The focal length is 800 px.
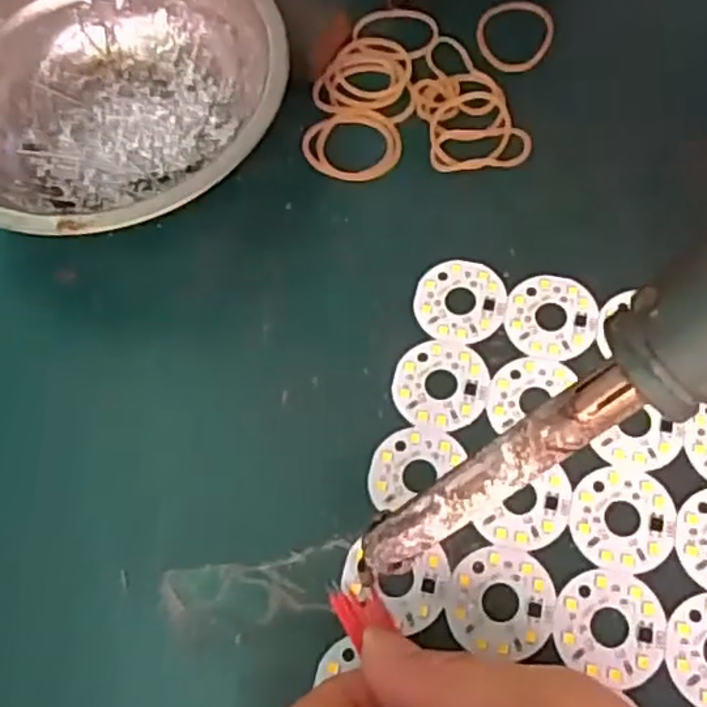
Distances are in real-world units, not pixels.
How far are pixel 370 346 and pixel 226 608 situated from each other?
91mm

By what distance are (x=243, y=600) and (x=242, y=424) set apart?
0.055 metres

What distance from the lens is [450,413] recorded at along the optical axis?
252mm

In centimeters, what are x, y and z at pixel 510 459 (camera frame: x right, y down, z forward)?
(3.6, 2.4, 18.0)

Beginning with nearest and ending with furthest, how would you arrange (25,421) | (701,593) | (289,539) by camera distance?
1. (701,593)
2. (289,539)
3. (25,421)

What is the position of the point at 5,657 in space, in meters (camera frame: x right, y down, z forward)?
(-0.098, 0.086, 0.240)

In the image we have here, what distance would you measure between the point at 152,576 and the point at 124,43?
8.23 inches

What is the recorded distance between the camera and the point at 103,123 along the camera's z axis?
0.317m

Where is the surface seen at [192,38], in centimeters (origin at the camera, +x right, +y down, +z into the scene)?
(-6.4, -12.7, 32.2)

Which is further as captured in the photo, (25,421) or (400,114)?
(400,114)

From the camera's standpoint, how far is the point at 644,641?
21.7cm

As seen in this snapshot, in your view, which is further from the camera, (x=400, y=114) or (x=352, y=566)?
(x=400, y=114)

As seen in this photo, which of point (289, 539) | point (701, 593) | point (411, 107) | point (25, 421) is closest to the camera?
point (701, 593)

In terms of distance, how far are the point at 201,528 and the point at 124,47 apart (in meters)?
0.198

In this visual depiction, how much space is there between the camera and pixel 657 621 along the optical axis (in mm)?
219

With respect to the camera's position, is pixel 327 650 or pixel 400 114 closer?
pixel 327 650

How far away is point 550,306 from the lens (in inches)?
10.34

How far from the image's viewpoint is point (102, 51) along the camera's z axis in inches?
12.80

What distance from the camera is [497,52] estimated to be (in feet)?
1.019

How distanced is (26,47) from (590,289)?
0.232 meters

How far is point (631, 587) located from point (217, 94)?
234mm

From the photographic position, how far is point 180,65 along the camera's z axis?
32.5 centimetres

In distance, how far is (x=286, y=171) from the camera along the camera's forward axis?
0.987 ft
